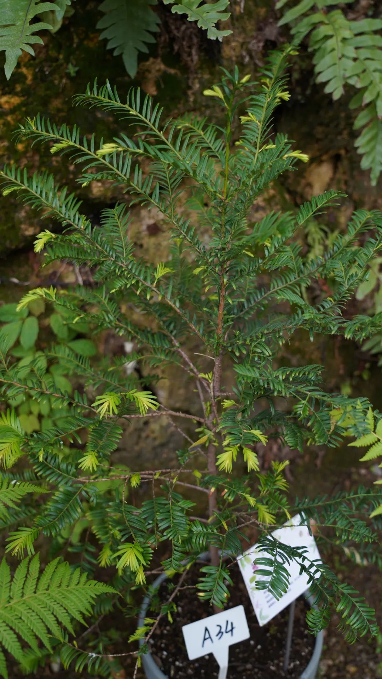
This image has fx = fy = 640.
- estimated depth of the metal support stake: 68.7 cm.
- object width the printed plant information card at pixel (296, 581): 7.3 cm.
- the printed plant information card at pixel (296, 581) observed depth: 66.5 cm.
